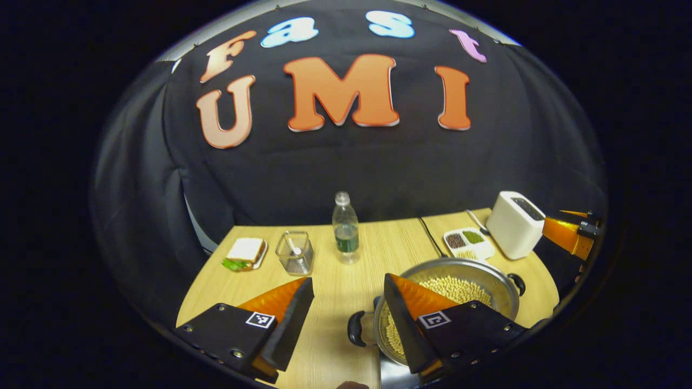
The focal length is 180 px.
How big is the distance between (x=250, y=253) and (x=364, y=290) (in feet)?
1.120

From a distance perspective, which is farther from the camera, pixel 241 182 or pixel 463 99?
pixel 241 182

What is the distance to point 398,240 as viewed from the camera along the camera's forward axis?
49.8cm

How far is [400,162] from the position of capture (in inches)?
23.25

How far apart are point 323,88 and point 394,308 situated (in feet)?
1.962

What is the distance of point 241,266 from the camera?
0.397 meters

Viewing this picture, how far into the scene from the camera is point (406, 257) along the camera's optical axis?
1.379ft

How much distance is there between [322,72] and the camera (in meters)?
0.401

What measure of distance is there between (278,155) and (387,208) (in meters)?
0.502

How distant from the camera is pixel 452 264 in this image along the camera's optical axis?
0.940ft

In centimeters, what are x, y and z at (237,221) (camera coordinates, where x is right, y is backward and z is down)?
(-56.3, -77.1, 14.4)

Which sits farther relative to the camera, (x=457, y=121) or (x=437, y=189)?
(x=437, y=189)

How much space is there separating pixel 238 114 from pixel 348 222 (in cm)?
59.3

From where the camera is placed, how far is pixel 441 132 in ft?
1.665

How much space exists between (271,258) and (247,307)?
1.455 ft

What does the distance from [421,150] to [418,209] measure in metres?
0.303

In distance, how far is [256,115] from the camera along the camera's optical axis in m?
0.496

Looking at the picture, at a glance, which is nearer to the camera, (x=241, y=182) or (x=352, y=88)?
(x=352, y=88)

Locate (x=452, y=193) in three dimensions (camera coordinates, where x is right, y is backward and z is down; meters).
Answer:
(0.469, -0.654, -0.019)

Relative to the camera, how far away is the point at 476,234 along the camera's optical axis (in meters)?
0.446

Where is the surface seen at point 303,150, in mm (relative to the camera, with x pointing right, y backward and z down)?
(-146, -579, -189)
